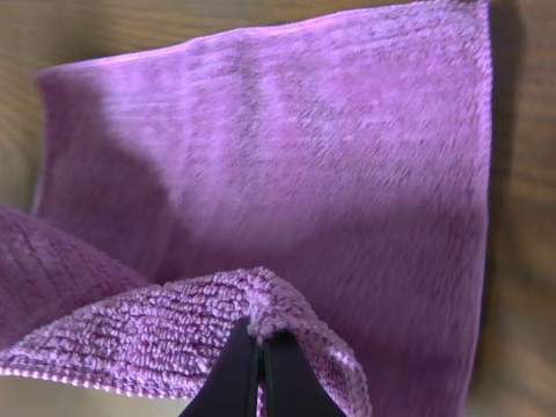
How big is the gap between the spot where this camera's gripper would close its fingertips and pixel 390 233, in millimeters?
80

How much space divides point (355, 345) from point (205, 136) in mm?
125

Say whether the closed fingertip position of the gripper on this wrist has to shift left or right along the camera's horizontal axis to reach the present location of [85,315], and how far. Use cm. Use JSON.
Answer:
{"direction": "left", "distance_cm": 6.9}

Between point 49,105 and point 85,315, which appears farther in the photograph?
point 49,105

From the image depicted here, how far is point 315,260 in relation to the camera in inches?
6.46

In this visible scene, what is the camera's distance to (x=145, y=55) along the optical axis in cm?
23.4

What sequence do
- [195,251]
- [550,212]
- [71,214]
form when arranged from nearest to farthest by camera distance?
[550,212] < [195,251] < [71,214]

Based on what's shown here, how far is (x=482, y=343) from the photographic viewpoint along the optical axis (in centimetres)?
13.4

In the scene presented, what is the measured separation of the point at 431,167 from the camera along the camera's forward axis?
0.147 m

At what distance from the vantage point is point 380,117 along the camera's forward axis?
0.155 metres

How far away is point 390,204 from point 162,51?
0.545 ft

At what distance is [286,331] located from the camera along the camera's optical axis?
82 mm

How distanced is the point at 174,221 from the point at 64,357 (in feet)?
0.286

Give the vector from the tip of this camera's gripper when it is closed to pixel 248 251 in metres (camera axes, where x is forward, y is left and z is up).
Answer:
(0.085, 0.009, 0.014)

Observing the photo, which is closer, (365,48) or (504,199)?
(504,199)

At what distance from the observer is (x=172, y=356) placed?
4.94 inches

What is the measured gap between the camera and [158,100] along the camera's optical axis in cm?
22.1

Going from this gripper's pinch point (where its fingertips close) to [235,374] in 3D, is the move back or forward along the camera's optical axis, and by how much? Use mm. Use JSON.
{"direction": "back", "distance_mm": 31}

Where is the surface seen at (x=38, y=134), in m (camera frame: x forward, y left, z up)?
(0.298, 0.198, 0.061)

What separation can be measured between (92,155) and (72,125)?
37 millimetres

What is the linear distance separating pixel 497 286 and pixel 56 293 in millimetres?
189

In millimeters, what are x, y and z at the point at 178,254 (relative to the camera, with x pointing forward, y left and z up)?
(201, 54, -25)

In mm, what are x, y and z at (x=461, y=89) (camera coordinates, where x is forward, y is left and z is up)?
(143, -68, 44)

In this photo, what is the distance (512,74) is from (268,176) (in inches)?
4.00

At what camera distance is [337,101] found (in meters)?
0.164

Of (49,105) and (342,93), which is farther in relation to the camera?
(49,105)

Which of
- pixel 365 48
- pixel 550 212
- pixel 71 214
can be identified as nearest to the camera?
pixel 550 212
